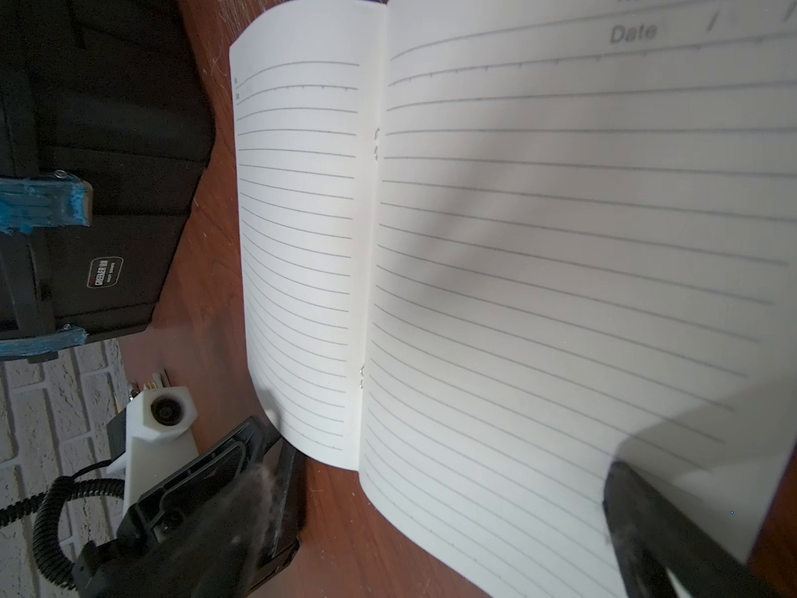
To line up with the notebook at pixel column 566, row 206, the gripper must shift right.
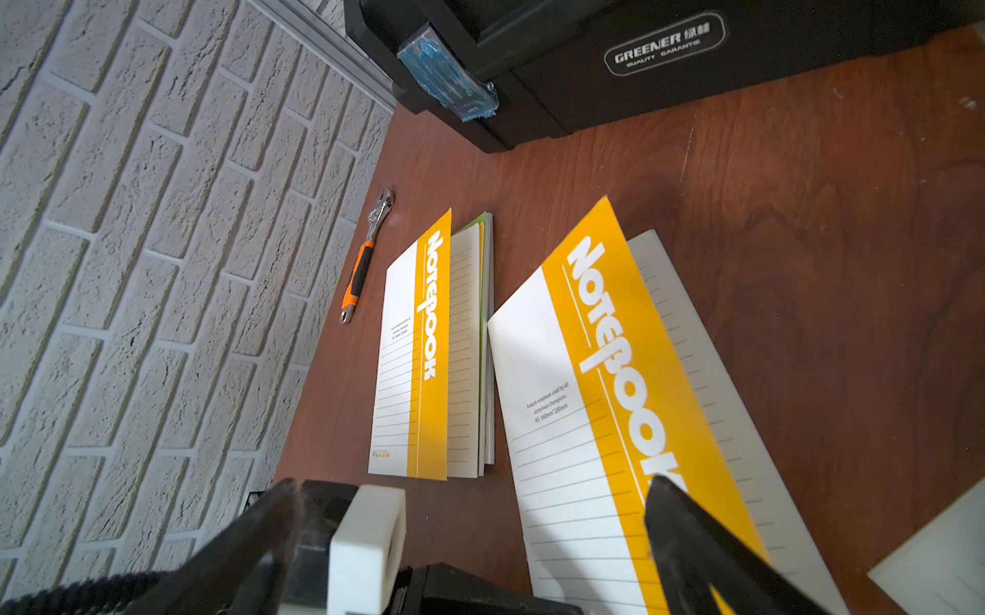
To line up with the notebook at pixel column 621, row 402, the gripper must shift right.
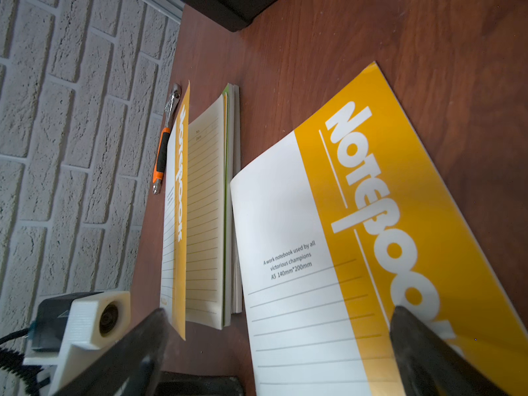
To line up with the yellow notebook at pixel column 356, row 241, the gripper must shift right.
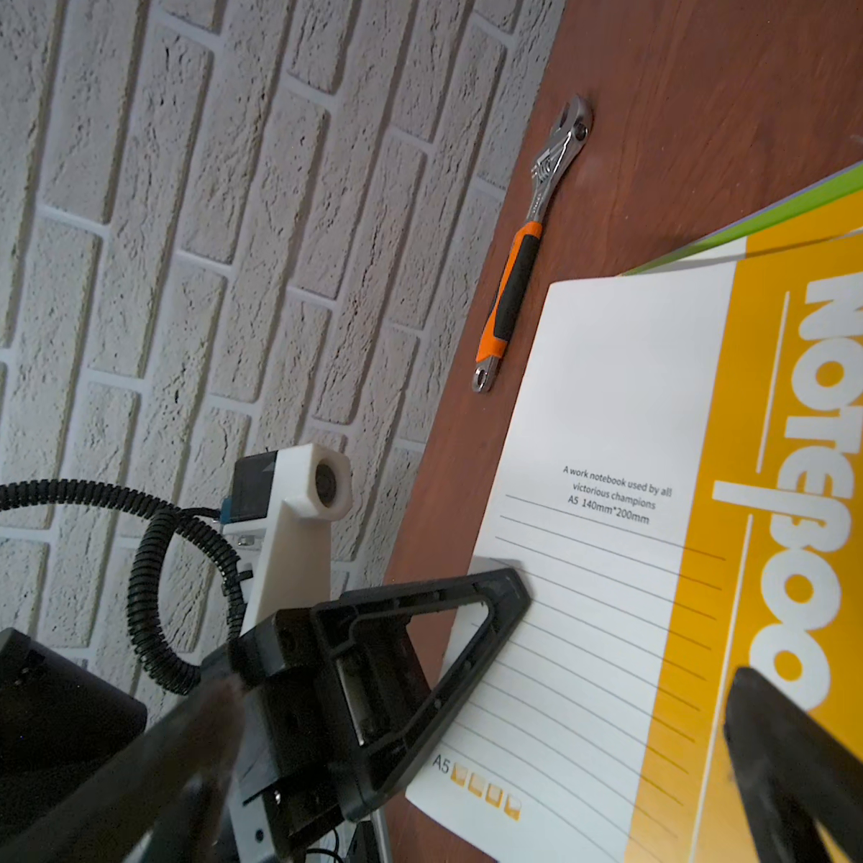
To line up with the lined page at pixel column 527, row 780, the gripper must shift right.
